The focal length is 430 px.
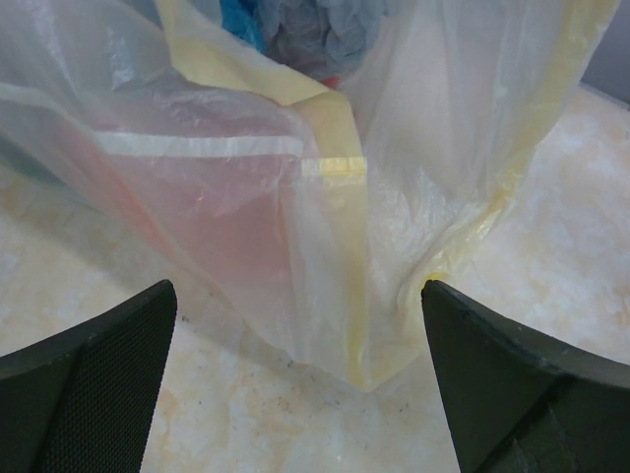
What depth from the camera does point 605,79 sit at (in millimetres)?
432

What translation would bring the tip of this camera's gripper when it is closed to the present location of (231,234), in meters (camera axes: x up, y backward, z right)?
(0.021, -0.077, -0.039)

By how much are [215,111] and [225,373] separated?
0.180 meters

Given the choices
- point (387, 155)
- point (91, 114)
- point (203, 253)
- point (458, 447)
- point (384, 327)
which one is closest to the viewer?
point (458, 447)

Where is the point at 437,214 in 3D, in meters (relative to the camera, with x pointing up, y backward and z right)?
(0.017, -0.337, 0.096)

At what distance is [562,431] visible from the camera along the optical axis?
72 millimetres

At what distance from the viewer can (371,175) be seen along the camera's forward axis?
34.9 cm

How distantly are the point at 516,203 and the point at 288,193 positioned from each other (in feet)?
0.720

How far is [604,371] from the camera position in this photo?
7.4cm

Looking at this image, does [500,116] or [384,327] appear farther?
[384,327]

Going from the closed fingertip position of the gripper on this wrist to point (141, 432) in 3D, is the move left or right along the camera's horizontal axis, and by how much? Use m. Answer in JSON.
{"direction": "left", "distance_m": 0.042}

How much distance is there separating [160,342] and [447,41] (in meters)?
0.277

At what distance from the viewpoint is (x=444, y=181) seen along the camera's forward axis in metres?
0.348

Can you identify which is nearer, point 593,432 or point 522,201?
point 593,432

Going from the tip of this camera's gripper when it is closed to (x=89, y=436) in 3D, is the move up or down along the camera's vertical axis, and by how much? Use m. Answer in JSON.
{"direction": "down", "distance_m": 0.022}

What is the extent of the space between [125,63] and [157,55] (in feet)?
0.050

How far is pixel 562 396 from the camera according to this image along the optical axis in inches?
2.83

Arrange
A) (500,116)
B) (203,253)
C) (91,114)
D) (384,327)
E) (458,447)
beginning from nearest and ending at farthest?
(458,447)
(91,114)
(203,253)
(500,116)
(384,327)

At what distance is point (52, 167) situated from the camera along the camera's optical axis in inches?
9.02

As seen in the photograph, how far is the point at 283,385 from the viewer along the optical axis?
0.294 meters

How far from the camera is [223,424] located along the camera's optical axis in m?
0.283

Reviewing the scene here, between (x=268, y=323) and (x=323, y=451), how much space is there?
0.096m

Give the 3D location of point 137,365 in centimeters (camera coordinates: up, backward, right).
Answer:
(-3.4, -11.1, -4.7)

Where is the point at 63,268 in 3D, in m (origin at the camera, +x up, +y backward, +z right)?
(-0.024, -0.316, -0.192)

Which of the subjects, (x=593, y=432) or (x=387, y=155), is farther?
(x=387, y=155)

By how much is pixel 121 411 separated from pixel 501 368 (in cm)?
8.9

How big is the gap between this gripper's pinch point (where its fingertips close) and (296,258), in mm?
89
